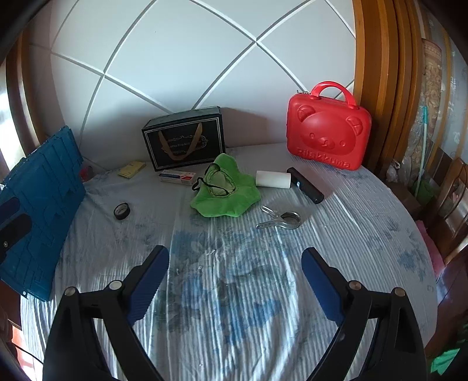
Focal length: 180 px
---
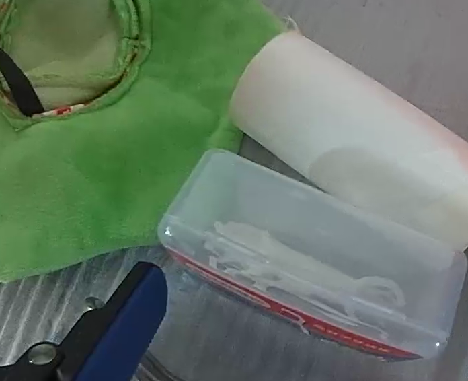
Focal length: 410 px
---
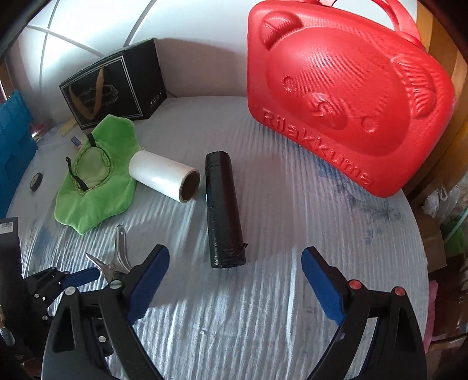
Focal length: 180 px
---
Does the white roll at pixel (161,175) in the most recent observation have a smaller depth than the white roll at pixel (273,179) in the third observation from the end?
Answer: yes
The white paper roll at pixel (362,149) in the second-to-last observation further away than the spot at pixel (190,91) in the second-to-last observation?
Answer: no
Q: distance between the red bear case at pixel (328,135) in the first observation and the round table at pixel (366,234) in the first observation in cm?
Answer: 32.4
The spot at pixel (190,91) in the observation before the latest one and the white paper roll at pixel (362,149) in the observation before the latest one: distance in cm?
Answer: 8.5
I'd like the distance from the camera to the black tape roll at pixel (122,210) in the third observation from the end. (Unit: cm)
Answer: 47.2
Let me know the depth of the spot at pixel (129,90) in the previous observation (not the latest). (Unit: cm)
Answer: 17.9
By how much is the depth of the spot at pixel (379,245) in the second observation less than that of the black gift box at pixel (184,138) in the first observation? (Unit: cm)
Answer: 45.9
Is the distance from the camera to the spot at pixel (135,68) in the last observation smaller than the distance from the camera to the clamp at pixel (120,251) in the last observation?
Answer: no
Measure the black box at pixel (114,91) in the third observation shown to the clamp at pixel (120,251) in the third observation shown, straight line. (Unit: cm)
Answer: 33.3
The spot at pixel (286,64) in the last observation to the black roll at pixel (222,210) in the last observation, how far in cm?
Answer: 19.3
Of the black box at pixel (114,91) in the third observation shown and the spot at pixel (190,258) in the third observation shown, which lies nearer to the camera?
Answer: spot at pixel (190,258) in the third observation shown
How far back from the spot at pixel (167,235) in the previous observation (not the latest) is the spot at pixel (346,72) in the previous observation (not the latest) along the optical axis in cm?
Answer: 3.2
